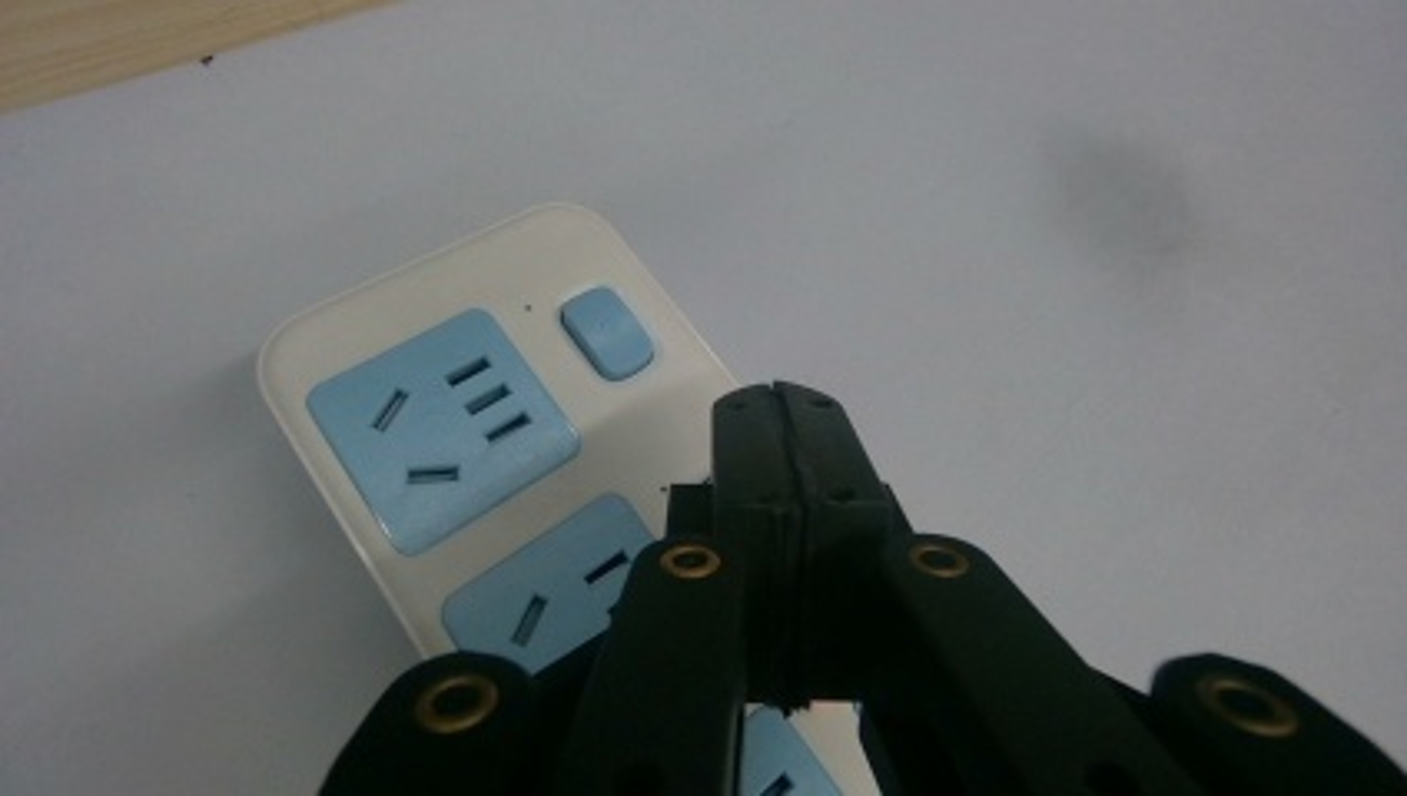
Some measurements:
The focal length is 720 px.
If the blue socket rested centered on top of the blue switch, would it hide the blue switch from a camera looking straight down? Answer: yes
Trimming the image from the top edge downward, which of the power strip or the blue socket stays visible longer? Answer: the blue socket
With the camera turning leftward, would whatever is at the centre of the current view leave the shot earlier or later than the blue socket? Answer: earlier
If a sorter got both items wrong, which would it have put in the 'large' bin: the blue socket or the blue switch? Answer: the blue switch
